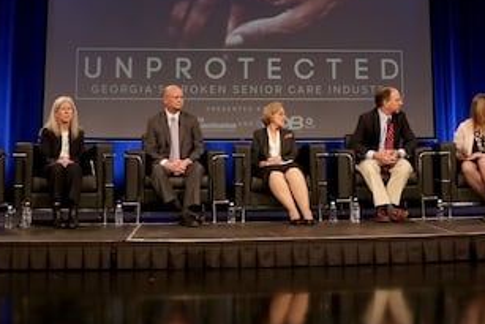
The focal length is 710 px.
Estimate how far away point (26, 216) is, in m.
4.596
